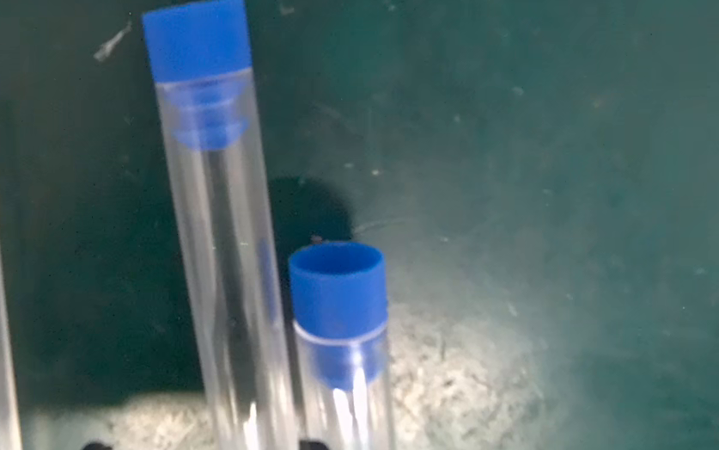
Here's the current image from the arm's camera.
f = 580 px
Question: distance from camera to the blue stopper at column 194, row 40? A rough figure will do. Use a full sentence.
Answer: The scene depth at the blue stopper at column 194, row 40 is 8 cm.

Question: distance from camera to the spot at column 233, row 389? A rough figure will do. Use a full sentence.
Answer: The scene depth at the spot at column 233, row 389 is 10 cm.

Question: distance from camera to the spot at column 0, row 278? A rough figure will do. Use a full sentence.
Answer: The scene depth at the spot at column 0, row 278 is 9 cm.

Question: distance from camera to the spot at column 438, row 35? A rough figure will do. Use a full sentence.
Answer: The scene depth at the spot at column 438, row 35 is 10 cm.

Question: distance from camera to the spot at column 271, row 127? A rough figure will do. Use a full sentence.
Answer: The scene depth at the spot at column 271, row 127 is 9 cm.

